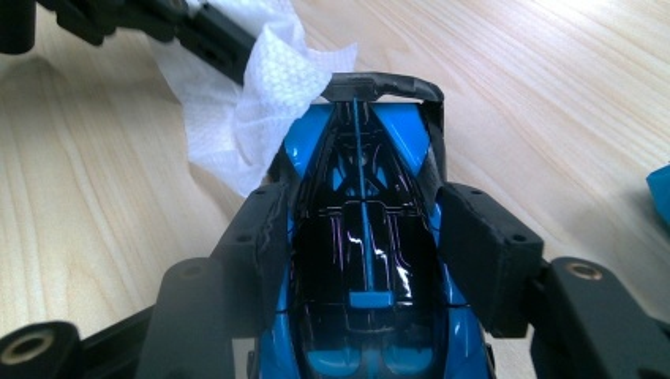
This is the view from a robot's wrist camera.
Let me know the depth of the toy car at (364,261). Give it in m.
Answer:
From the lens, the toy car at (364,261) is about 0.083 metres away.
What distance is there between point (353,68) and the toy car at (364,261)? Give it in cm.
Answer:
The vector from point (353,68) to the toy car at (364,261) has a length of 13.2 centimetres.
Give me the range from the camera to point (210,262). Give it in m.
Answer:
Point (210,262) appears at a camera distance of 0.064 metres.
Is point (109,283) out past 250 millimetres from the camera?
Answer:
no
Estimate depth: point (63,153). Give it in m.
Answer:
Measured from the camera, point (63,153) is 0.159 metres away.
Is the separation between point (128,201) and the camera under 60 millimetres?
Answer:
no
